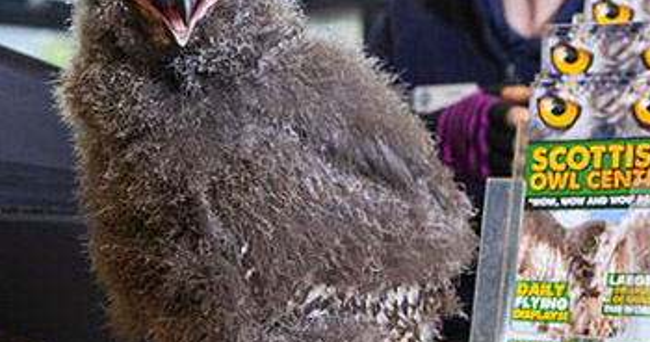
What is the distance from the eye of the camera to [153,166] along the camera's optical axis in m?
0.72

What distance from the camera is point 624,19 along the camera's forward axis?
94cm

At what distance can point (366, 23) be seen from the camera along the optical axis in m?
4.86

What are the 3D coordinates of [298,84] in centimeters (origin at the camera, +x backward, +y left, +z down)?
(-75, 2, -5)

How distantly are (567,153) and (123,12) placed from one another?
1.02ft

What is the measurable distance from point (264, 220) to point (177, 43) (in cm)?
11

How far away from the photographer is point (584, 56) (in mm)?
881

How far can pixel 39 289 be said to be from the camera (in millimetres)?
1110

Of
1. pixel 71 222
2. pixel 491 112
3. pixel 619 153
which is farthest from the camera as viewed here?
pixel 491 112

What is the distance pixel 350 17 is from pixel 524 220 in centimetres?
415

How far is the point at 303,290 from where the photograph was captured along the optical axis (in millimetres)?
737

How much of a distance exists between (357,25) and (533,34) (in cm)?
329

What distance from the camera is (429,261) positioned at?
781 mm

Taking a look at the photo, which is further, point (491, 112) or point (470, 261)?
point (491, 112)

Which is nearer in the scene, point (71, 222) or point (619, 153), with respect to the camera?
point (619, 153)

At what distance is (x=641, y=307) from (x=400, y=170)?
0.18m

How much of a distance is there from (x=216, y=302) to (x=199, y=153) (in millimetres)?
83

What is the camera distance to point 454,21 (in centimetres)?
177

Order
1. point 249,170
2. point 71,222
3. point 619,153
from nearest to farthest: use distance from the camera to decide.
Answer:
point 249,170, point 619,153, point 71,222

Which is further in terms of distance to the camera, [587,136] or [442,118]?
[442,118]

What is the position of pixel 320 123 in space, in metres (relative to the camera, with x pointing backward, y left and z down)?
(-0.74, 0.00, -0.03)

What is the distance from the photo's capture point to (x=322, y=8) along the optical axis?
16.7 ft

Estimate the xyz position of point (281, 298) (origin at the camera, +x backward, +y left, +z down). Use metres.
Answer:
(-0.73, 0.02, 0.07)
